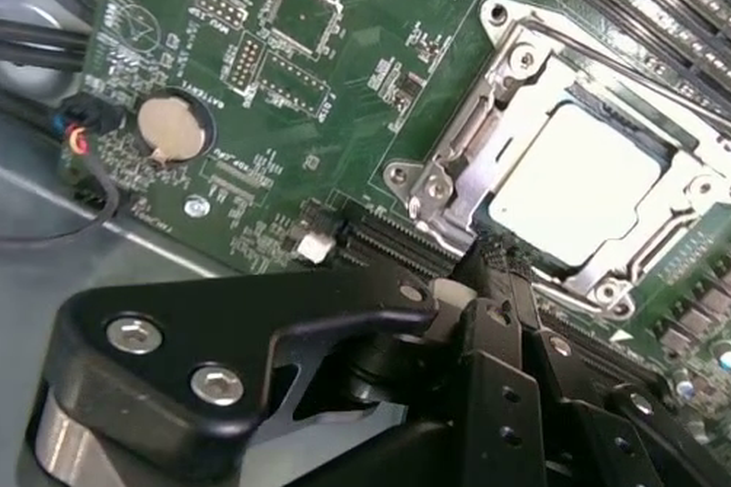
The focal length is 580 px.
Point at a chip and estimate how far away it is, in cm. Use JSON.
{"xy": [573, 182], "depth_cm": 17.7}
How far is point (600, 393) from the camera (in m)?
0.12
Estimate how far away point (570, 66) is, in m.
0.16
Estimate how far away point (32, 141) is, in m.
0.19
